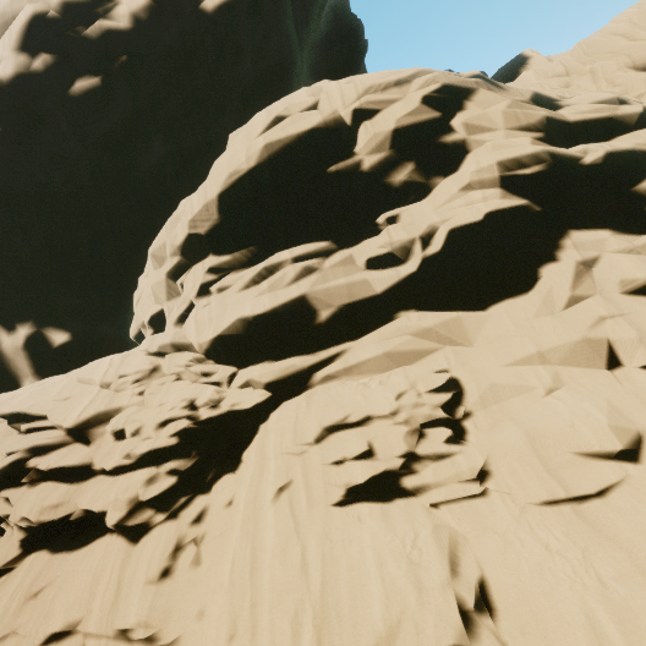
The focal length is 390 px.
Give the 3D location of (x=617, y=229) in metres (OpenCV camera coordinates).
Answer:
(9.13, -2.91, 12.72)

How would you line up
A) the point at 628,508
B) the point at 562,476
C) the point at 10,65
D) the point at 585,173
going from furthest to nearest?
the point at 10,65 > the point at 585,173 > the point at 562,476 > the point at 628,508

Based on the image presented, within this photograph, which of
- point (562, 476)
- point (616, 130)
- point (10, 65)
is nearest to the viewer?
point (562, 476)

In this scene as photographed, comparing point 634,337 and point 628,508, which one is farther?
point 634,337

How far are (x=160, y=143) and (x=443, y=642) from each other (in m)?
30.9

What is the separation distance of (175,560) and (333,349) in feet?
24.0

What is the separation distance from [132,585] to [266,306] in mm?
8279

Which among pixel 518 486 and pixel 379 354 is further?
pixel 379 354

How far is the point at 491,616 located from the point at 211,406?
8.56 meters

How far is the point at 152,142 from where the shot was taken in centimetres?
2714

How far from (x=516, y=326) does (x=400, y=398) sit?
4.48m

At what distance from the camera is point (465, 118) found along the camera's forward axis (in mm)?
14253

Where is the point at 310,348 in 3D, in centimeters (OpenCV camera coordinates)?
(-47, 86, 1330)

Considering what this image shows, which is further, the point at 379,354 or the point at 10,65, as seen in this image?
the point at 10,65

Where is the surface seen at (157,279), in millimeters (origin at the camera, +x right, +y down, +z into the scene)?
(-7353, -1906, 16966)

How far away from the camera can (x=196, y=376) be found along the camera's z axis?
1325 cm

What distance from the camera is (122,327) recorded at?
23.9 m

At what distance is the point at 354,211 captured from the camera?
49.2 ft

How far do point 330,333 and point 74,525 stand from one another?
30.1 ft

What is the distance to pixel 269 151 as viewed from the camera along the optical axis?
14.7 meters

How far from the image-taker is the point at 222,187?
580 inches

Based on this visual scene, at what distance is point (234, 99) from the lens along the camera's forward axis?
29.0m

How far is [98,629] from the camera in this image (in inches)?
302
